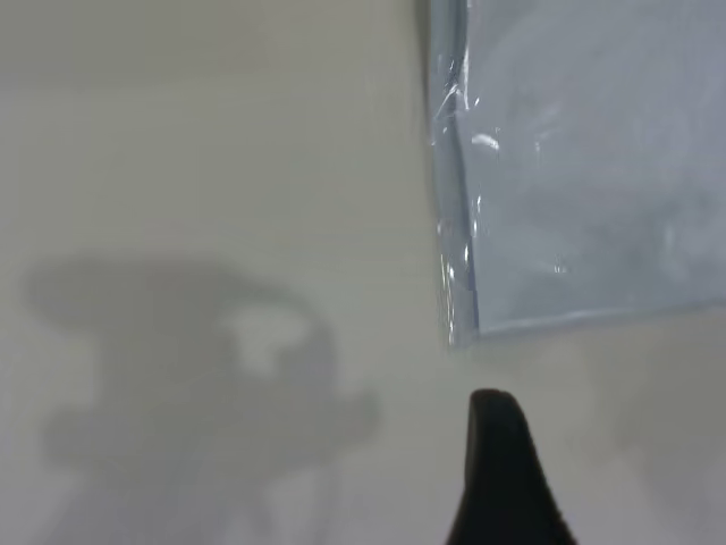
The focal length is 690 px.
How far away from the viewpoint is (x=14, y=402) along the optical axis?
315 mm

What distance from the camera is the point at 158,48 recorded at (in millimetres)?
342

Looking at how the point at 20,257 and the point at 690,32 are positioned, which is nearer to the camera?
the point at 20,257

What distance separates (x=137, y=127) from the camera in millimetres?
337

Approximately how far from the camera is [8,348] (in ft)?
1.037

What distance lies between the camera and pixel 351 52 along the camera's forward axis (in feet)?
1.205

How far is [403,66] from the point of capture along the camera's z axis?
0.374 metres

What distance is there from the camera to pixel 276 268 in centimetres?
35.0

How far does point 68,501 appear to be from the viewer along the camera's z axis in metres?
0.318

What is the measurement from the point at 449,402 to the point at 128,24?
0.814ft

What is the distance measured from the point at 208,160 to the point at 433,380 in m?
0.162

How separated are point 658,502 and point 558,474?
6.5cm

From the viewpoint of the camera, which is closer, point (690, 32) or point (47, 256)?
point (47, 256)

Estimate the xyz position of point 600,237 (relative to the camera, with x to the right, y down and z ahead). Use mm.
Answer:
(131, -24, 397)

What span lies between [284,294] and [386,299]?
5.4 centimetres

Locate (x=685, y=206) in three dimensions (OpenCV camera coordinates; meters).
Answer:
(0.185, -0.044, 0.413)

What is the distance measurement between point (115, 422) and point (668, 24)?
0.380 meters

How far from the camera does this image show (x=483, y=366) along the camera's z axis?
375 millimetres

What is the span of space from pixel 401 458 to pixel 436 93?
0.195 m

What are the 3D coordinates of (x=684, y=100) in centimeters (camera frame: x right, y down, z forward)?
(18.7, -10.7, 41.7)
